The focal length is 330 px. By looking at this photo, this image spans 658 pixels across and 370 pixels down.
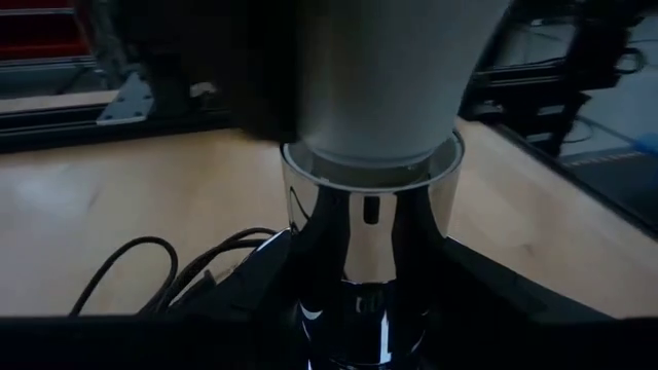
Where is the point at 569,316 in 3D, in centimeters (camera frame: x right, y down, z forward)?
(4.1, 2.2, 5.6)

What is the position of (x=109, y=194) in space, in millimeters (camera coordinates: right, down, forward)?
(-194, 6, 289)

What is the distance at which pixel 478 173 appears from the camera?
0.313m

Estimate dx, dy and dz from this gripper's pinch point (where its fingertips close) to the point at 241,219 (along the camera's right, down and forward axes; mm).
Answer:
(-82, 6, 154)

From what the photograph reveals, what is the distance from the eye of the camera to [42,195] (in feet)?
0.943

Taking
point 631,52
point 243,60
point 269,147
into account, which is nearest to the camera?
point 243,60

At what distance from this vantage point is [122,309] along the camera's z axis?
19.8 centimetres

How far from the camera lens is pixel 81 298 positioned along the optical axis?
0.200m

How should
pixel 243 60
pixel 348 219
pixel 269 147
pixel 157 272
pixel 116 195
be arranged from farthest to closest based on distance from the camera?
pixel 269 147, pixel 116 195, pixel 157 272, pixel 348 219, pixel 243 60

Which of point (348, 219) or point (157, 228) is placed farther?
point (157, 228)

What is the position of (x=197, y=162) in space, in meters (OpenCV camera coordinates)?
(-0.134, -0.025, 0.332)

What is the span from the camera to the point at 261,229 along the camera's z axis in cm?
25.0

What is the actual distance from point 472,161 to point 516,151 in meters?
0.055

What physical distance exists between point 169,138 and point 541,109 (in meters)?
0.526

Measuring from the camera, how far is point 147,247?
23.9cm

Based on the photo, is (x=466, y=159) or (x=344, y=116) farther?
(x=466, y=159)

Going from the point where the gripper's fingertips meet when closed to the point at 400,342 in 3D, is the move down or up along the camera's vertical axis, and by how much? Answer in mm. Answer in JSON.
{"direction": "down", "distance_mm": 22}

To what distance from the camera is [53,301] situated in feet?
0.665

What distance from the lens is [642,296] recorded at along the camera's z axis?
19.8 centimetres

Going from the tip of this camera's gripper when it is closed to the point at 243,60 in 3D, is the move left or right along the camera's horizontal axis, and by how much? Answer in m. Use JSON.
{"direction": "left", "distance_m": 0.022}

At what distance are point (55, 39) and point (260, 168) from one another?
2.694 m

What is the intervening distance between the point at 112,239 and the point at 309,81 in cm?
25.3

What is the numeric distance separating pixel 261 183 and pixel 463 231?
17.5 centimetres

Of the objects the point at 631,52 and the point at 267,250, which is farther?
the point at 631,52

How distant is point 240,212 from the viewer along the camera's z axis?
271 millimetres

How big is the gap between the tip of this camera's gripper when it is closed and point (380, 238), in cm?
3.7

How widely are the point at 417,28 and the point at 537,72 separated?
1.847 ft
